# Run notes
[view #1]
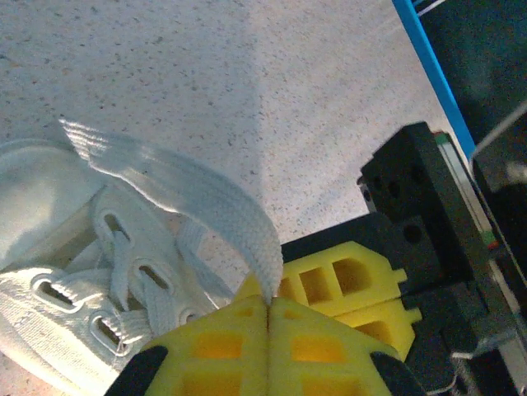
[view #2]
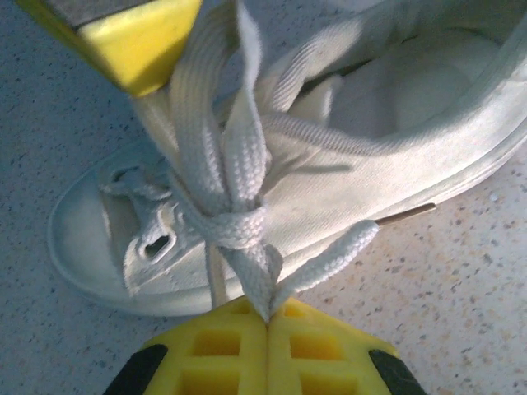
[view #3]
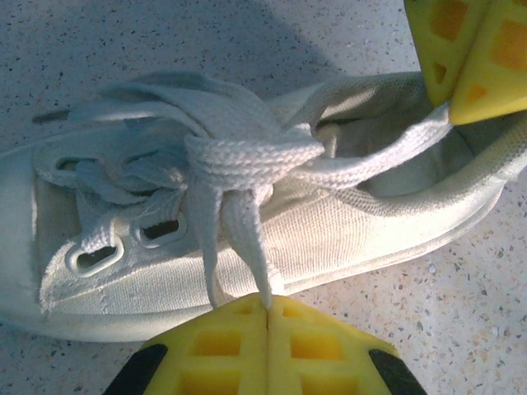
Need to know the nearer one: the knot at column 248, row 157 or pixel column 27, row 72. the knot at column 248, row 157
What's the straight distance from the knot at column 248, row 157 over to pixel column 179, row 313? 8.0 cm
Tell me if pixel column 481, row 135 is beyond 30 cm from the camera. no
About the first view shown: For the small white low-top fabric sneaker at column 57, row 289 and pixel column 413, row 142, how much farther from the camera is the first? 3.9 cm
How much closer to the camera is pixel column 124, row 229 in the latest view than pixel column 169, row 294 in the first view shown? 3.9 cm
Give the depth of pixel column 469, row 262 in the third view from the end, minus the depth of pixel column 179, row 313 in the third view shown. -2.9 cm
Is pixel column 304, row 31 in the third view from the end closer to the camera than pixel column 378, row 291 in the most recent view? no
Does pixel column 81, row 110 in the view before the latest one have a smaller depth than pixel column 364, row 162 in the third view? no
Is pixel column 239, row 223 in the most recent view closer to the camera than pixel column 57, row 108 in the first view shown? yes
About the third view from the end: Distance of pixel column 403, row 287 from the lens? 9.6 cm
